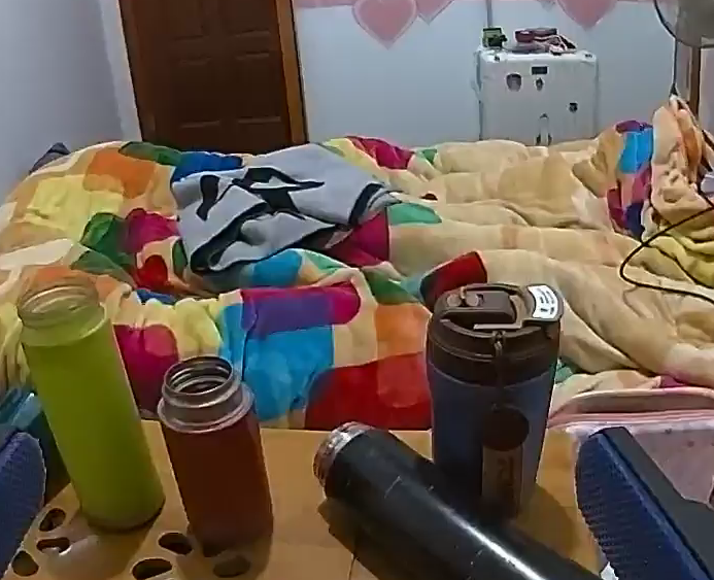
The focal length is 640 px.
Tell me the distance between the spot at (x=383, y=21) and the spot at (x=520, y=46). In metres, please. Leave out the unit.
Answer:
0.60
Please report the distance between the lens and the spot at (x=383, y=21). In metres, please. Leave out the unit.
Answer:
2.18
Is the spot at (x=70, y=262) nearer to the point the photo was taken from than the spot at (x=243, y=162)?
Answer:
yep
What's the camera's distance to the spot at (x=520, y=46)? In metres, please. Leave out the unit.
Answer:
1.81
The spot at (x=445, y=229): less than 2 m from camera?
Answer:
yep
